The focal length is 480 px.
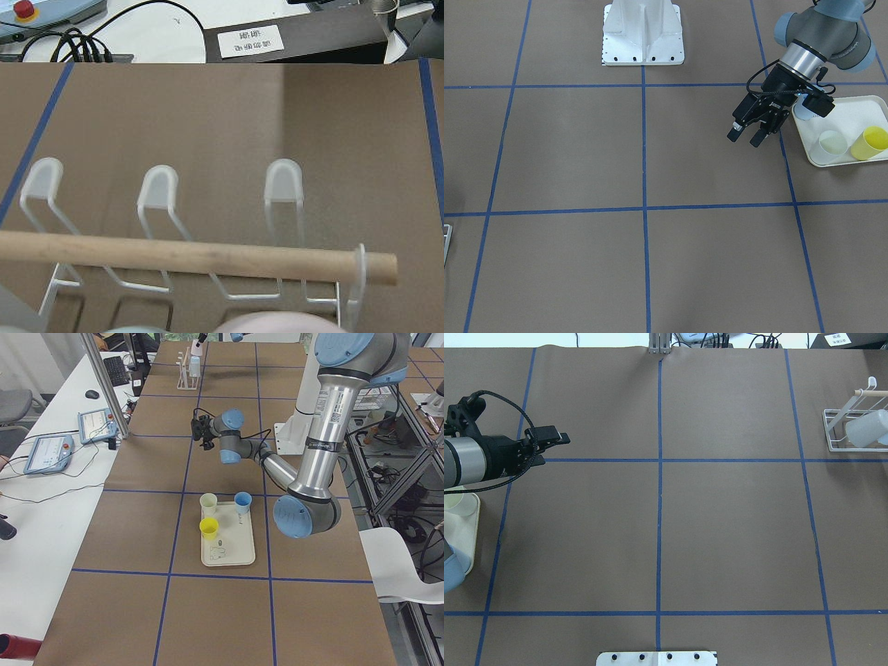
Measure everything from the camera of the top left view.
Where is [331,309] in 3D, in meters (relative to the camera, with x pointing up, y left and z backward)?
(-0.109, -0.084, -0.369)

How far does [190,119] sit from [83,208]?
137 millimetres

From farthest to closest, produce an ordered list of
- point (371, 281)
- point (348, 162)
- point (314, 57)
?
point (314, 57), point (348, 162), point (371, 281)

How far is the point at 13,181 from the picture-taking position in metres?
0.476

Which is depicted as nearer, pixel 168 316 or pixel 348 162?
pixel 168 316

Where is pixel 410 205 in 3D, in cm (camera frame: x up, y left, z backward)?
(-3.4, -16.3, -41.1)

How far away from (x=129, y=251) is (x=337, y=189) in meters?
0.253

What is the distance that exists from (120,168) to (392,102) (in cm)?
28.0

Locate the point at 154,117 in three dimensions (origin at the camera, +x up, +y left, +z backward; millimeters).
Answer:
(51, 71, -503)

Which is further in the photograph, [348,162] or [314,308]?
[348,162]

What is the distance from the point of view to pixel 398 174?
430mm

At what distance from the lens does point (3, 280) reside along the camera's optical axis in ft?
1.356

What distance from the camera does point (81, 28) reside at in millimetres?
767

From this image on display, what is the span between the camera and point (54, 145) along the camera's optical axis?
1.629 feet

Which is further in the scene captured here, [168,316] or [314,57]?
[314,57]

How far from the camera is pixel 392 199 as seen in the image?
16.41 inches

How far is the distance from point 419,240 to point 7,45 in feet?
2.180

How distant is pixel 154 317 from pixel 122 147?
0.586 ft

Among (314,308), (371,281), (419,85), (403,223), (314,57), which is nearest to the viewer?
(371,281)

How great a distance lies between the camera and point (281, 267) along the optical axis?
8.33 inches

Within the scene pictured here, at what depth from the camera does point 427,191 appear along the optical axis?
417 mm

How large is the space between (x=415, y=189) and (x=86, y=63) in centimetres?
38.5

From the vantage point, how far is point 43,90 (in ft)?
1.787
